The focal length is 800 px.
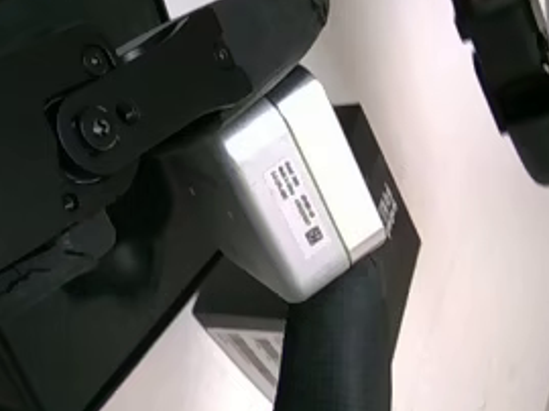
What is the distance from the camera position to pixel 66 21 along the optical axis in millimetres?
167

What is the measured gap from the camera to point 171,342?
0.869 ft

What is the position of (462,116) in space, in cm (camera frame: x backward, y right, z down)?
(-57.4, 12.7, -5.9)

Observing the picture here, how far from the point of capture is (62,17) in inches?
6.51

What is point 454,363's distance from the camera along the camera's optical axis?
1.865 feet

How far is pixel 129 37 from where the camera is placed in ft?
0.60

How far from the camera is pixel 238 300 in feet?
0.87

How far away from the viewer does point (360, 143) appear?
307 millimetres

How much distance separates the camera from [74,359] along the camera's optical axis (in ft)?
0.54

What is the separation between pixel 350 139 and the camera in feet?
0.98
